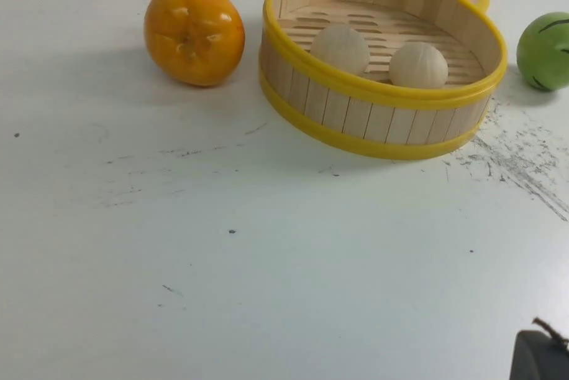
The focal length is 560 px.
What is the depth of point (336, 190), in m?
0.439
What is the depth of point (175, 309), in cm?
34.1
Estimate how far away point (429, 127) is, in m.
0.463
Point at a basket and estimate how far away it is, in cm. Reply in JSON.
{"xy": [383, 120], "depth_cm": 45.0}
